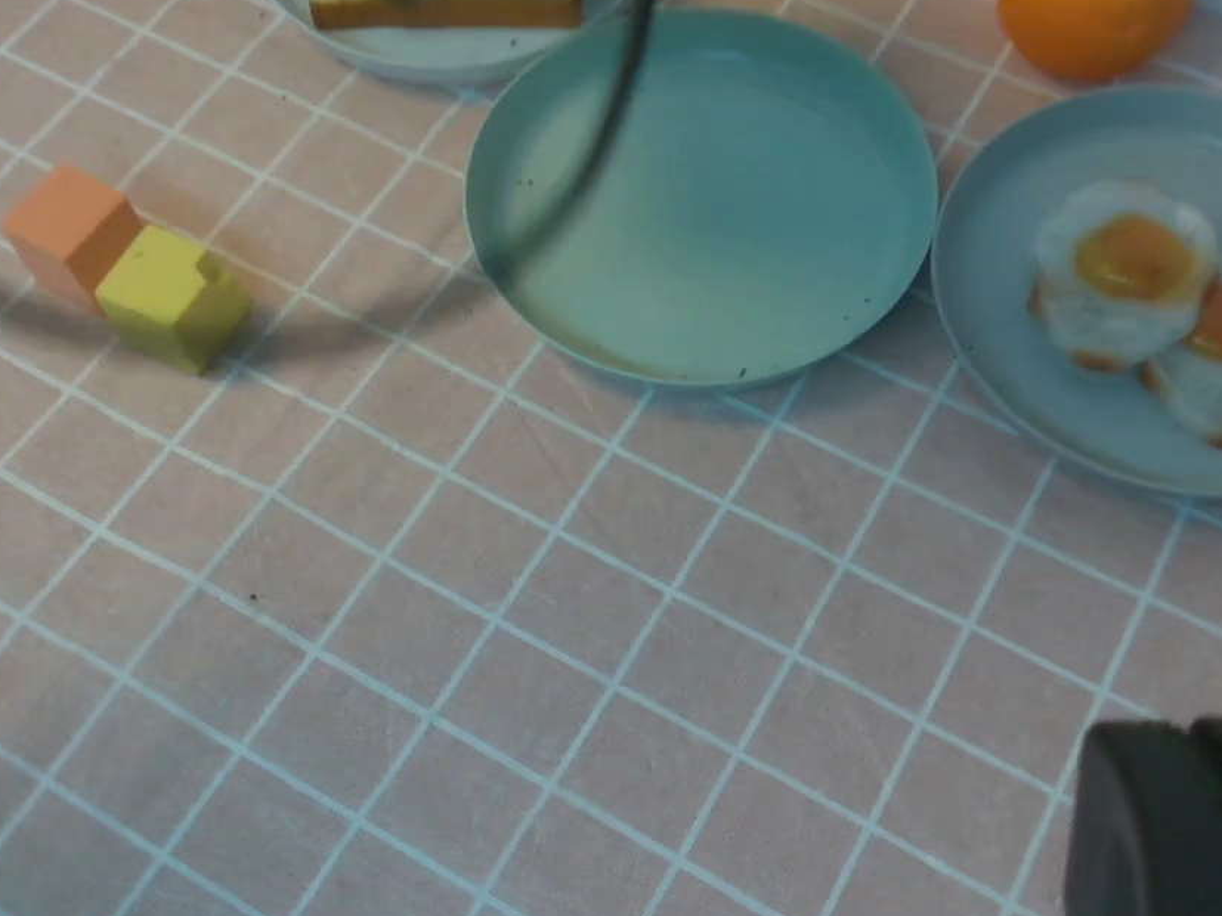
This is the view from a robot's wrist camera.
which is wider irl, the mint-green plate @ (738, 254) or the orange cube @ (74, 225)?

mint-green plate

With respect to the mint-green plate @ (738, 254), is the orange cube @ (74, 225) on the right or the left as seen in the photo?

left

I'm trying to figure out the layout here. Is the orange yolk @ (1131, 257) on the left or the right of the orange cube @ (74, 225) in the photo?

right

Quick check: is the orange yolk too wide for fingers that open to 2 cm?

Yes.

